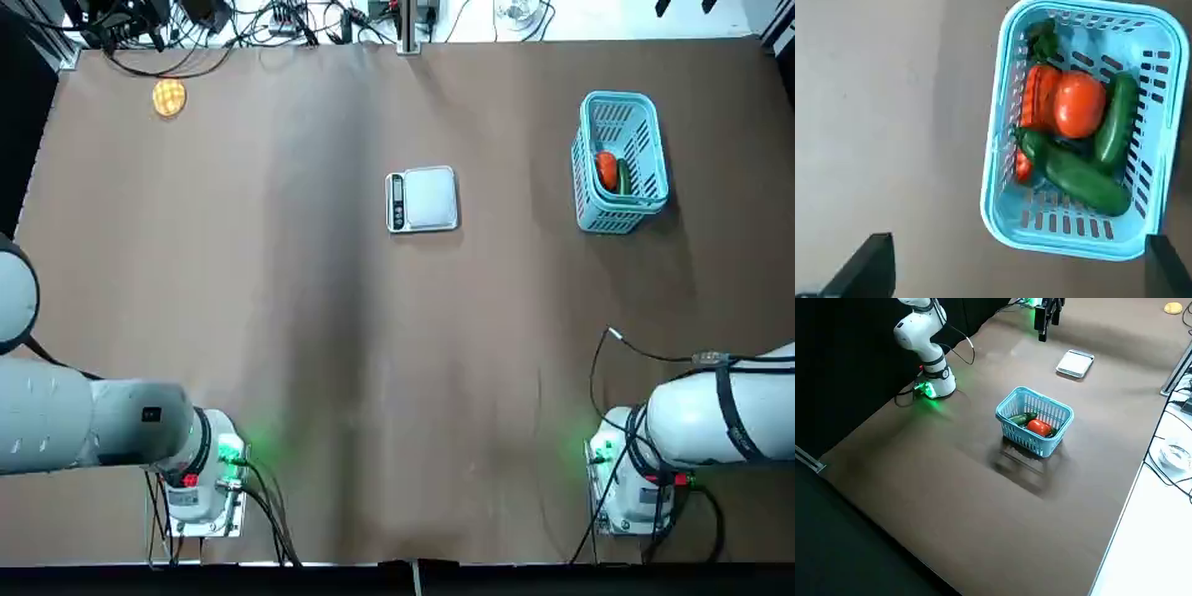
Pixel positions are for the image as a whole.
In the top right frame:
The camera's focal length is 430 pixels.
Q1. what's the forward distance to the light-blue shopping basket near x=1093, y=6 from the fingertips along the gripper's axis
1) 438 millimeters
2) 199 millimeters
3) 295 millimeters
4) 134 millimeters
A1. 3

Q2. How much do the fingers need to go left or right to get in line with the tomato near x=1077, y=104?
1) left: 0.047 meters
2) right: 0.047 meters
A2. 2

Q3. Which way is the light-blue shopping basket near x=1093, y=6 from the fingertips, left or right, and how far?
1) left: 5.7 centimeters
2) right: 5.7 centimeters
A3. 2

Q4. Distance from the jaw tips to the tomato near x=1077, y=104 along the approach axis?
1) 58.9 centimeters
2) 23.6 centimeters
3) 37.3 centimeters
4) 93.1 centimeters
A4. 3

